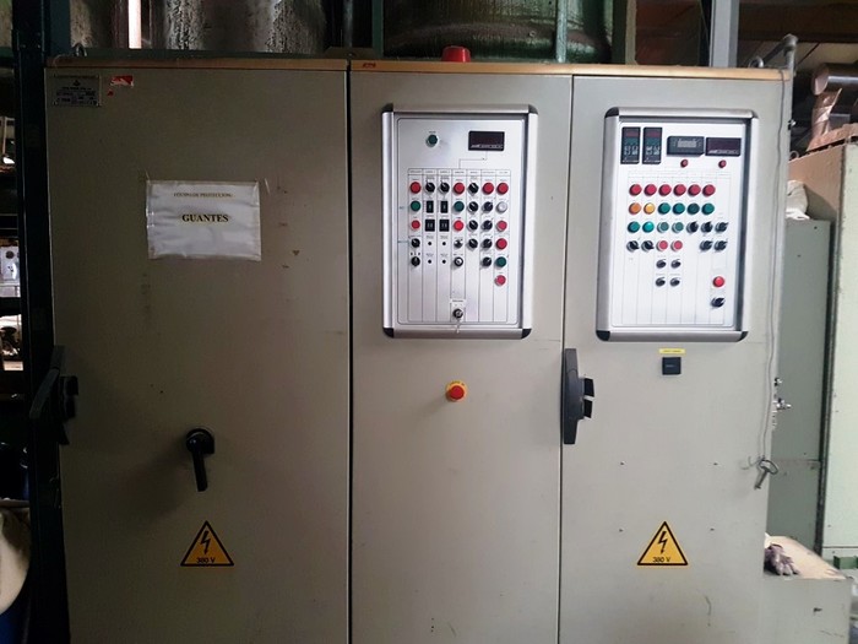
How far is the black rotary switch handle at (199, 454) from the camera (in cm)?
178.0
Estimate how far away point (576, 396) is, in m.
1.77
